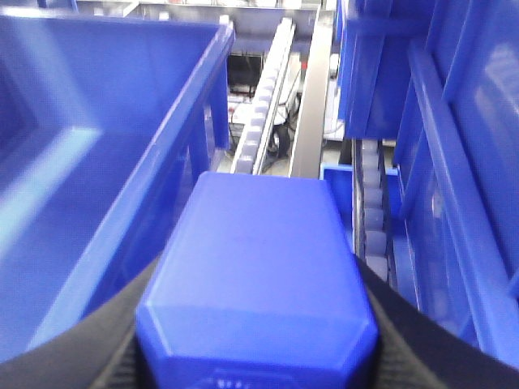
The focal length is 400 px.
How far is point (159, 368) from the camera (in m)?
0.070
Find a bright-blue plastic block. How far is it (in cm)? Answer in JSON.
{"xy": [255, 275], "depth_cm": 8.3}
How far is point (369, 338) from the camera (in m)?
0.074
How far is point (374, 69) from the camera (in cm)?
50.2
